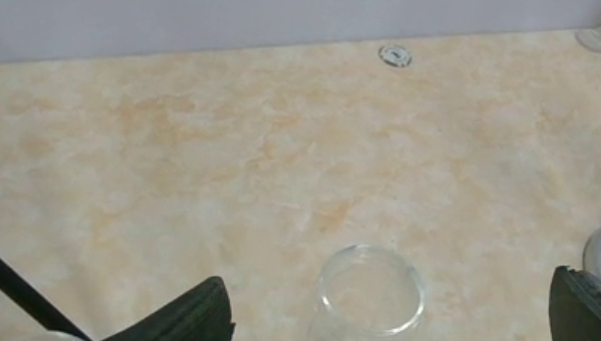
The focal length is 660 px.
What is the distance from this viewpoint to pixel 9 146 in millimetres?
621

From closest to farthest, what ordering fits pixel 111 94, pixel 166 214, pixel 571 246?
pixel 166 214
pixel 571 246
pixel 111 94

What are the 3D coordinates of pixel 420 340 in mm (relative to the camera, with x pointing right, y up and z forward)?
(101, -142, 540)

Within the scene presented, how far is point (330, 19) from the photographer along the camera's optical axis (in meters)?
0.78

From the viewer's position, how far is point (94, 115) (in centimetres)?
66.1

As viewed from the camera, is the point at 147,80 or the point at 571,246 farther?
the point at 147,80

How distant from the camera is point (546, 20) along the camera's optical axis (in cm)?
90.4

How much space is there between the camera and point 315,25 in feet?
2.56

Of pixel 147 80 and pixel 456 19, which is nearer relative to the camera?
pixel 147 80

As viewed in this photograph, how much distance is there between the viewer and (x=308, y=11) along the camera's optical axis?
2.511 feet

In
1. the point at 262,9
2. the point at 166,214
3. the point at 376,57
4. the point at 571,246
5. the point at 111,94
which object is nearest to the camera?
the point at 166,214

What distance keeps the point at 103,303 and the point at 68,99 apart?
0.23 m

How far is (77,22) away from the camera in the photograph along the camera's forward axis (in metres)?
0.69

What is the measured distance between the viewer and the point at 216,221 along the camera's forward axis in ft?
1.95

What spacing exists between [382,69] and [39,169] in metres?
0.38

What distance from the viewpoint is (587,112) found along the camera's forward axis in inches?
31.41

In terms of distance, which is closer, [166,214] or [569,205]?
[166,214]

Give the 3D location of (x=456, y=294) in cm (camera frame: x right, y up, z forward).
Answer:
(13.9, -11.0, 57.6)

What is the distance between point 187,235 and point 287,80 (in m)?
0.24

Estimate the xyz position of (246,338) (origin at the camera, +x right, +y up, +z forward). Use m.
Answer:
(-0.041, -0.131, 0.521)

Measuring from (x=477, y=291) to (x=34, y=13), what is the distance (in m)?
0.49

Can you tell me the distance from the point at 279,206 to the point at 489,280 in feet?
0.68

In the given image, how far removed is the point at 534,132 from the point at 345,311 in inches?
18.62
